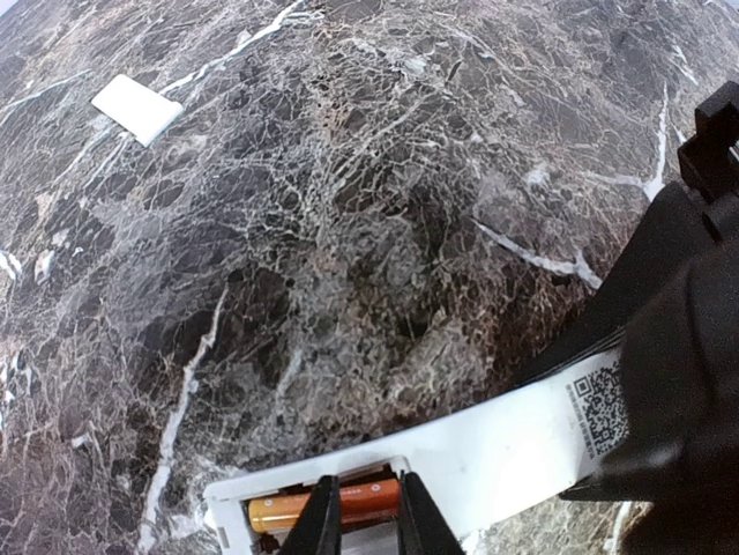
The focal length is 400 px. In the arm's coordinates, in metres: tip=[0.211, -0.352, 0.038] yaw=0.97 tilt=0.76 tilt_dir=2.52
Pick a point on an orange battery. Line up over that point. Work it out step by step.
Orange battery: pixel (365, 502)
Going straight down, the gripper lands at: (368, 485)
Gap right in the image: about -0.002 m
Gap up in the image: about -0.005 m
Image right, in the arm's axes = (cos(yaw), sin(yaw)) = (cos(0.97), sin(0.97)) = (0.565, 0.825)
Image up, in the arm's axes = (-sin(yaw), cos(yaw)) = (-0.825, 0.565)
Move = gap right * image right + gap up * image up = -0.002 * (0.565, 0.825) + (-0.005) * (-0.825, 0.565) = (0.003, -0.004) m
Target = tip + move = (0.211, -0.352) + (0.003, -0.004) = (0.214, -0.356) m
Length of the move = sqrt(0.003^2 + (-0.004)^2) = 0.005 m
Lined up before the move (within 0.02 m)? 0.005 < 0.02, so yes
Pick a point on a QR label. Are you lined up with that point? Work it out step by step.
QR label: pixel (596, 393)
Going straight down, the gripper lands at: (368, 485)
Gap right in the image: about 0.071 m
Gap up in the image: about 0.021 m
Image right, in the arm's axes = (cos(yaw), sin(yaw)) = (cos(0.97), sin(0.97)) = (0.565, 0.825)
Image up, in the arm's axes = (-sin(yaw), cos(yaw)) = (-0.825, 0.565)
Move = gap right * image right + gap up * image up = 0.071 * (0.565, 0.825) + 0.021 * (-0.825, 0.565) = (0.023, 0.070) m
Target = tip + move = (0.211, -0.352) + (0.023, 0.070) = (0.234, -0.282) m
Length of the move = sqrt(0.023^2 + 0.070^2) = 0.074 m
Lined up (within 0.02 m)? 0.074 >= 0.02, so no
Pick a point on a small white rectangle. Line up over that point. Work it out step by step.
Small white rectangle: pixel (142, 110)
Going straight down, the gripper lands at: (368, 485)
Gap right in the image: about -0.110 m
Gap up in the image: about 0.156 m
Image right, in the arm's axes = (cos(yaw), sin(yaw)) = (cos(0.97), sin(0.97)) = (0.565, 0.825)
Image up, in the arm's axes = (-sin(yaw), cos(yaw)) = (-0.825, 0.565)
Move = gap right * image right + gap up * image up = -0.110 * (0.565, 0.825) + 0.156 * (-0.825, 0.565) = (-0.191, -0.003) m
Target = tip + move = (0.211, -0.352) + (-0.191, -0.003) = (0.020, -0.355) m
Length of the move = sqrt((-0.191)^2 + (-0.003)^2) = 0.191 m
Lined up before the move (within 0.02 m)? 0.191 >= 0.02, so no
